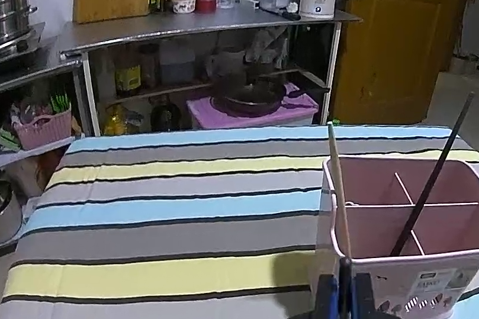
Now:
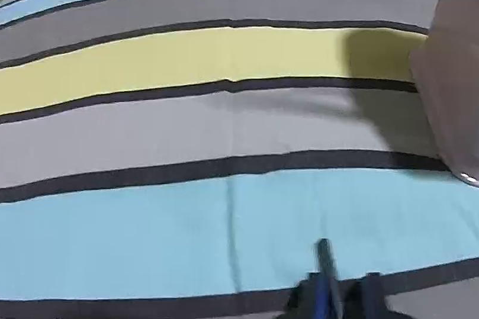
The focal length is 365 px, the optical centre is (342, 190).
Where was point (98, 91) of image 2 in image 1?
[149, 294]
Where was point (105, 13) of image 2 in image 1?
[138, 238]
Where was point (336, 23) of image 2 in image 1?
[269, 251]
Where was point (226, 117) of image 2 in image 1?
[217, 312]
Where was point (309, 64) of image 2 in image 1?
[256, 280]
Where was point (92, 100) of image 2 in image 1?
[147, 299]
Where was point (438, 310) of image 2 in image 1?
out of view
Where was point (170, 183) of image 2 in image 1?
out of view
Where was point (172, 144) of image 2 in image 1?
out of view
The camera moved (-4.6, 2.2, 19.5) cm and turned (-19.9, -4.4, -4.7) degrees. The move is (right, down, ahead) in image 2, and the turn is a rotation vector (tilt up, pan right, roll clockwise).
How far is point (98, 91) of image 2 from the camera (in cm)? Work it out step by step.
In image 1: (149, 294)
Lens distortion: too large to triangulate
Estimated depth ≈ 14.8 cm
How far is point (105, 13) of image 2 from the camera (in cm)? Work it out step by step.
In image 1: (138, 238)
Lens distortion: too large to triangulate
Estimated depth ≈ 18.1 cm
